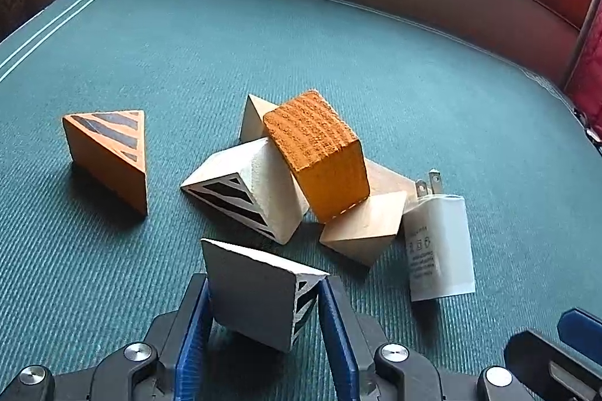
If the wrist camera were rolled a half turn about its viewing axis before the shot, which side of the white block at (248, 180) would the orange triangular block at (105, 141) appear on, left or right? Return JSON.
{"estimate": "right"}

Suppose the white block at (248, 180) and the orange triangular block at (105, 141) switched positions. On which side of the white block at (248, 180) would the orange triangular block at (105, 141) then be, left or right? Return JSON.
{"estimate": "right"}

